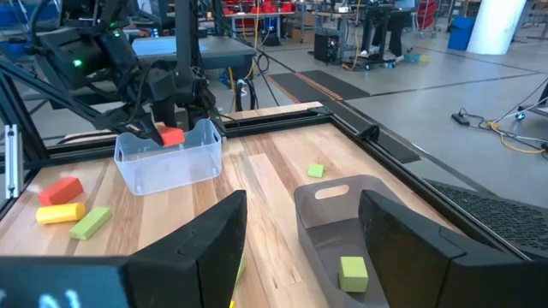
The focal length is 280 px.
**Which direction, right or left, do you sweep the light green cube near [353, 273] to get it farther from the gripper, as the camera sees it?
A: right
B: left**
A

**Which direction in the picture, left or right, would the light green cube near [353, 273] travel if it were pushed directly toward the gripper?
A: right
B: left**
B

